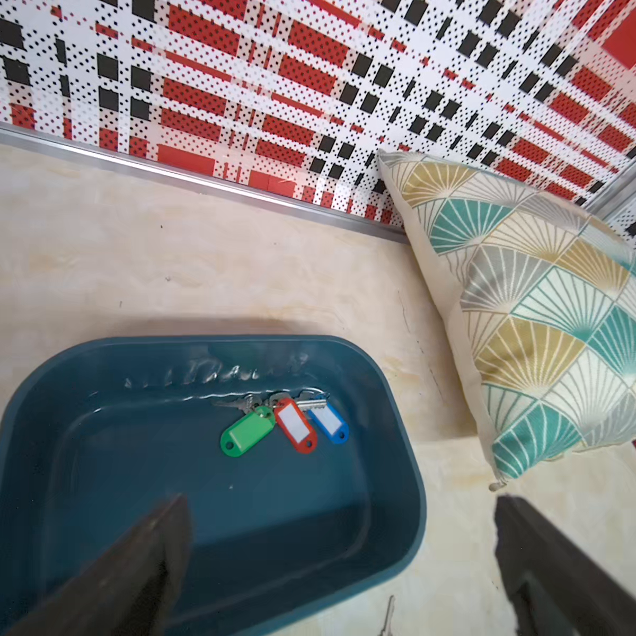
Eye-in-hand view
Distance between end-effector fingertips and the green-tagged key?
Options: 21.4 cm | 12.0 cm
21.4 cm
